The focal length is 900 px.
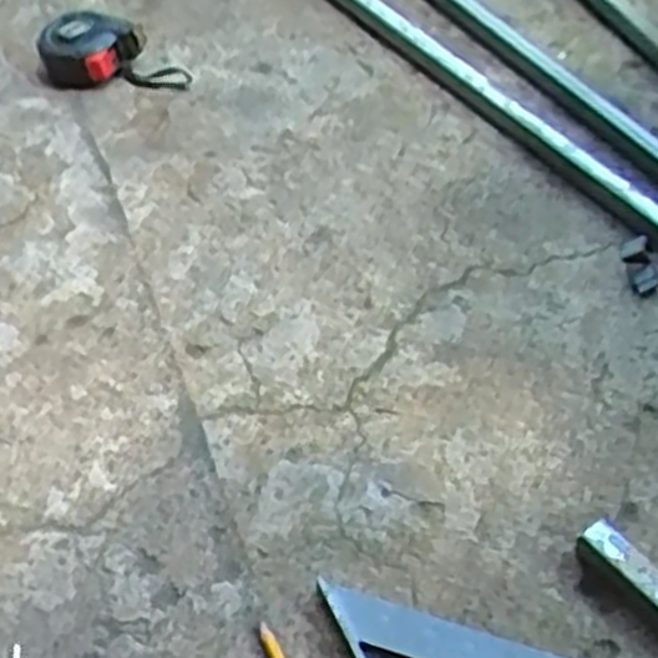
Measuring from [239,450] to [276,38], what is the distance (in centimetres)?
51.1

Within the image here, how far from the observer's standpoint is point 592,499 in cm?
57.9

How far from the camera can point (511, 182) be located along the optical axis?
0.792 metres

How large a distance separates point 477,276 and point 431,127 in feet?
0.605

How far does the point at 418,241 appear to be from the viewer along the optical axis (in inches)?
29.04

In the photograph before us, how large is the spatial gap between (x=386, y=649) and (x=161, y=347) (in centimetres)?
28.3

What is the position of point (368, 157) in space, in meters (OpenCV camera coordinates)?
(0.035, -0.151, 0.797)

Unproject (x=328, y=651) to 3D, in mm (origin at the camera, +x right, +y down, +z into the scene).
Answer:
(0, 187, 517)

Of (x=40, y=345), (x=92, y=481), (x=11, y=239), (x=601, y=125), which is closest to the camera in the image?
(x=92, y=481)

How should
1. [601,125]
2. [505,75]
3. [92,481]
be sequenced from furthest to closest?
1. [505,75]
2. [601,125]
3. [92,481]

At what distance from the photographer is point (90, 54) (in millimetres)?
865

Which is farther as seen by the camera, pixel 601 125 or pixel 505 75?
pixel 505 75

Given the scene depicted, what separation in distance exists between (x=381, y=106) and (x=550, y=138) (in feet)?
0.558

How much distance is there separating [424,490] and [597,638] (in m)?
0.140

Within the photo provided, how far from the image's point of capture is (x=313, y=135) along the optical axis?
830mm

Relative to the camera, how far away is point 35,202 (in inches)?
30.49

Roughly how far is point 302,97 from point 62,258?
283 mm

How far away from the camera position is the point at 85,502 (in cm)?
58.5

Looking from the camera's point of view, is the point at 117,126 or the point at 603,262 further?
the point at 117,126

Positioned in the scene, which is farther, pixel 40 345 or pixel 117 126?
pixel 117 126

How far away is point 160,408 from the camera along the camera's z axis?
633 millimetres

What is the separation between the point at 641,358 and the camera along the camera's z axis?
654mm

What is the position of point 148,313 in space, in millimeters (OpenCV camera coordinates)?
(-137, -12, 691)
